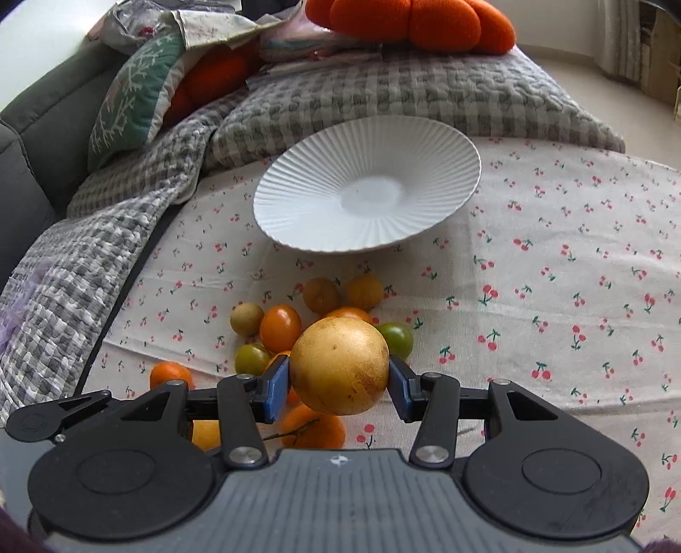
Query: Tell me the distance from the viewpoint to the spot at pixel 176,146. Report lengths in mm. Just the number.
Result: 421
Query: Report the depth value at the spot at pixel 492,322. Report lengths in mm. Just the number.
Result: 199
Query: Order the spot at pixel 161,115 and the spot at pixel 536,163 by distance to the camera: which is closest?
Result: spot at pixel 536,163
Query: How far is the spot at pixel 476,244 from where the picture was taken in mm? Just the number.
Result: 238
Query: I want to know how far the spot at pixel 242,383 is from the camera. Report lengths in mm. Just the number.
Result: 97
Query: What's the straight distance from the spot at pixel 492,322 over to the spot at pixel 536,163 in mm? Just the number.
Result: 209
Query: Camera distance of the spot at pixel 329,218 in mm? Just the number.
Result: 288
